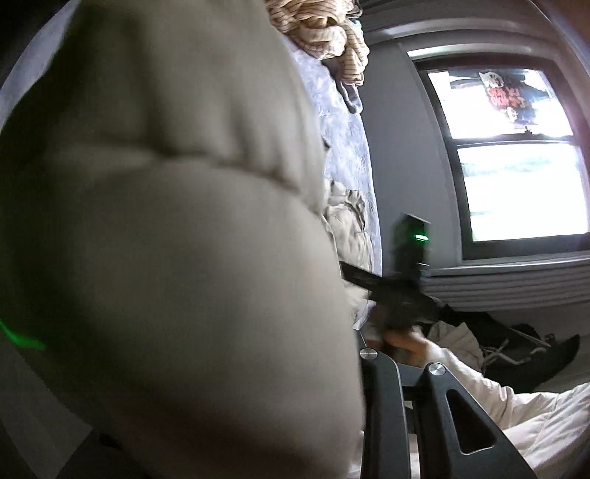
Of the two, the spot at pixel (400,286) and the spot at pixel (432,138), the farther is the spot at pixel (432,138).
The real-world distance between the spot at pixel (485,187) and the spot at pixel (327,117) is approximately 108.4 cm.
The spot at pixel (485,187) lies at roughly 93.3 cm from the camera.
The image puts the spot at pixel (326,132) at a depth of 50.5 cm.
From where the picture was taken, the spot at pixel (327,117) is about 51.7 cm away.
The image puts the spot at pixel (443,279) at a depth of 91.5 cm.
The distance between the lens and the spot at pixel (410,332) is 23.8 cm.
